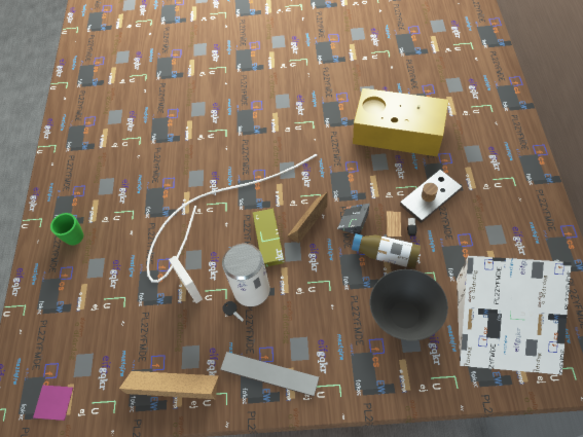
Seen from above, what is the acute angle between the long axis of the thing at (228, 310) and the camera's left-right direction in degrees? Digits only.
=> 26
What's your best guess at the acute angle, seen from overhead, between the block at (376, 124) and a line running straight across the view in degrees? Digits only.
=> 14
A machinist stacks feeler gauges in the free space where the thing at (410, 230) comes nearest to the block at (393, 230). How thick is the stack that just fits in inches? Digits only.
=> 0.5
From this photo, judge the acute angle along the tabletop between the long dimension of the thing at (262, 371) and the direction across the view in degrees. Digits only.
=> 16
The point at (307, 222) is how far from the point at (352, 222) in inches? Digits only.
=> 3.2
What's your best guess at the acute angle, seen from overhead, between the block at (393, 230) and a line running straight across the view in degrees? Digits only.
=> 87
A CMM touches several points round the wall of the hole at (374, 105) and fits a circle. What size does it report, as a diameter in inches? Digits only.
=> 1.8
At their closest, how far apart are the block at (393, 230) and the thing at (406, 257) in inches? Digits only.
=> 0.3
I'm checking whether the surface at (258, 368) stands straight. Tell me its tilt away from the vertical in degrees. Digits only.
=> 90
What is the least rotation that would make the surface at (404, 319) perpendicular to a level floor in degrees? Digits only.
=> 90
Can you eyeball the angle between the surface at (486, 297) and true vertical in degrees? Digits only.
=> 60
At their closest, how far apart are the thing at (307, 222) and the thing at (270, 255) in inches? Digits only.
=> 0.6
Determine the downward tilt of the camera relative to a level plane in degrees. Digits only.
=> 59
